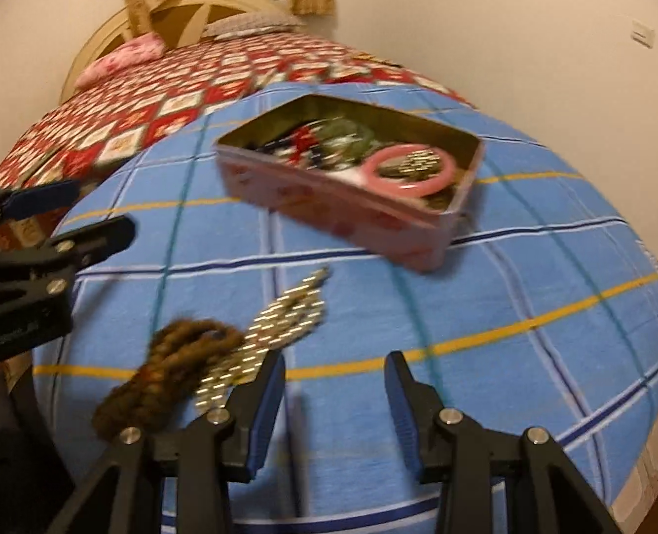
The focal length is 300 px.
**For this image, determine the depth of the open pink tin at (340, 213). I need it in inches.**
It's 7.7 in away.

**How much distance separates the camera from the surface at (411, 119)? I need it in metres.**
It's roughly 0.267 m from the lens.

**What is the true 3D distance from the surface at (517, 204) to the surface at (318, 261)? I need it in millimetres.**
roughly 196 mm

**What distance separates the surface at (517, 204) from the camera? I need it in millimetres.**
Around 240 mm.

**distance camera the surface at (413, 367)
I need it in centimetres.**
I'd estimate 14.9 cm.

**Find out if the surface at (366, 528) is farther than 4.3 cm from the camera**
Yes.

